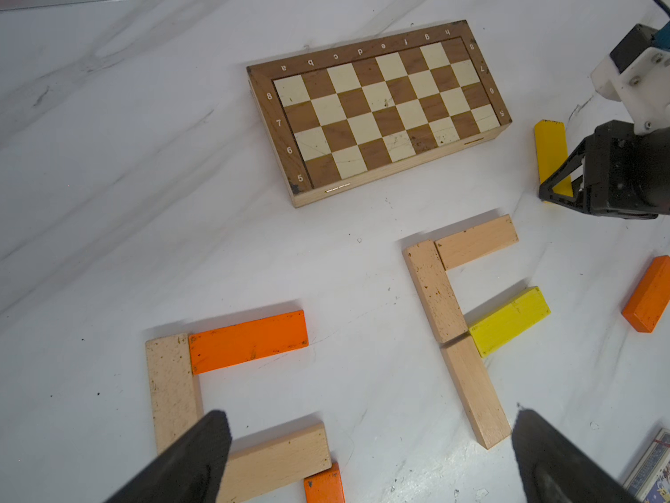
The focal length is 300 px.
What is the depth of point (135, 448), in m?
0.225
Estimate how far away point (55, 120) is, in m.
0.255
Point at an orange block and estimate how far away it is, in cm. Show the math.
Position in the image: (233, 345)
Edge pixels: (244, 323), (252, 359)
Size in pixels = √((252 - 244)² + (359 - 323)²) = 37 px
Real size ≈ 2.8 cm
Depth = focal length · real size / size in pixels = 300 · 2.8 / 37 = 22.7 cm
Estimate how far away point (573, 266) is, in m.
0.334
